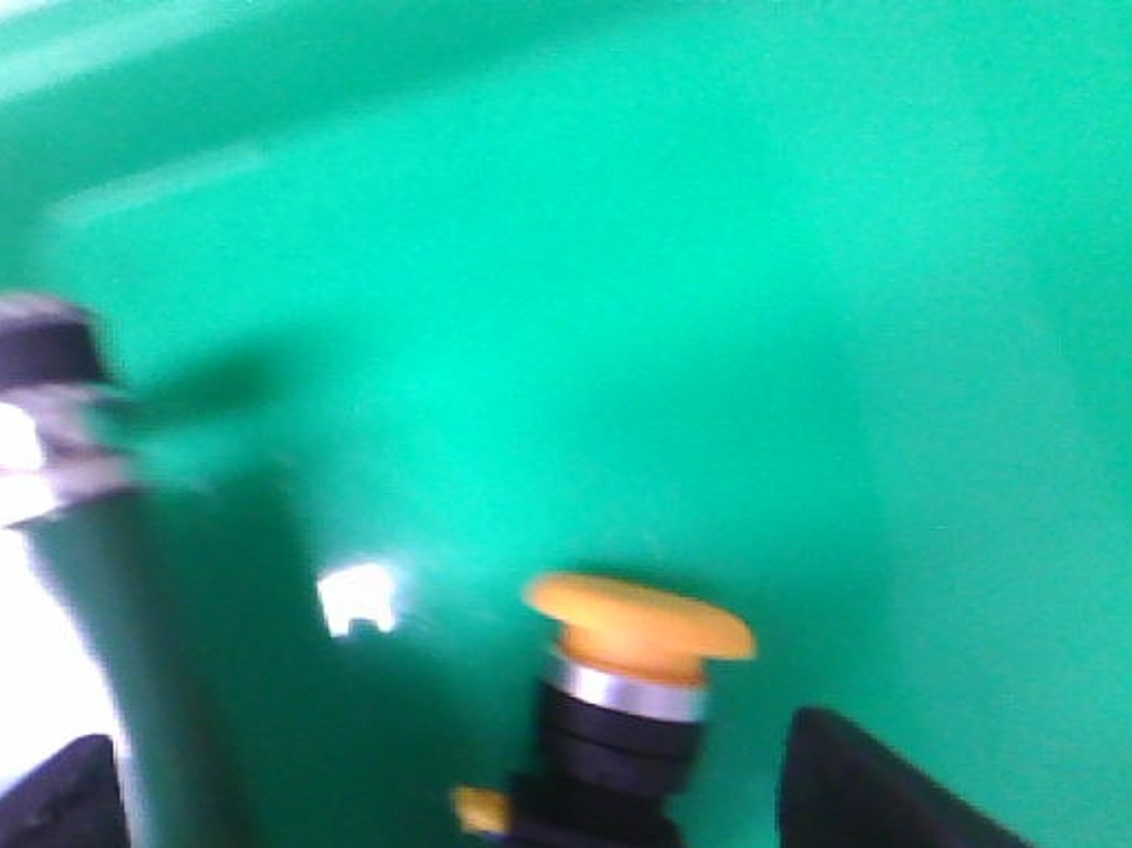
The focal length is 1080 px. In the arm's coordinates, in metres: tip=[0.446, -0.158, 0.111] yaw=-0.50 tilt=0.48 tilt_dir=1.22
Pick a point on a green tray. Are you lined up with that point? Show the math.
Green tray: pixel (753, 309)
Going straight down, the gripper lands at: (498, 729)
Error right in the image: about 0.052 m
Error up in the image: about 0.078 m
Image right, in the arm's axes = (cos(yaw), sin(yaw)) = (cos(-0.50), sin(-0.50)) = (0.878, -0.479)
Image up, in the arm's axes = (-sin(yaw), cos(yaw)) = (0.479, 0.878)
Move = error right * image right + error up * image up = 0.052 * (0.878, -0.479) + 0.078 * (0.479, 0.878) = (0.083, 0.044) m
New position = tip + move = (0.446, -0.158) + (0.083, 0.044) = (0.529, -0.114) m
Length of the move = sqrt(0.083^2 + 0.044^2) = 0.094 m
Lined up (within 0.02 m)? 0.094 >= 0.02, so no
